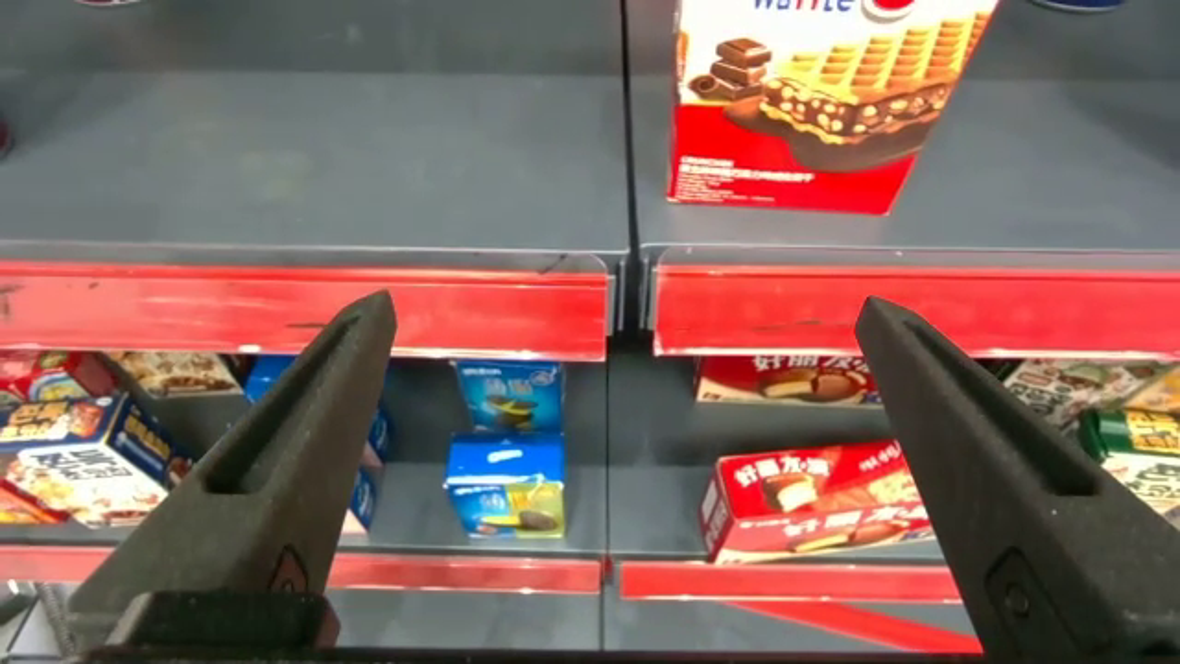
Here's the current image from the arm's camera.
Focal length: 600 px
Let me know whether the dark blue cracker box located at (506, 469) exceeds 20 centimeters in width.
No.
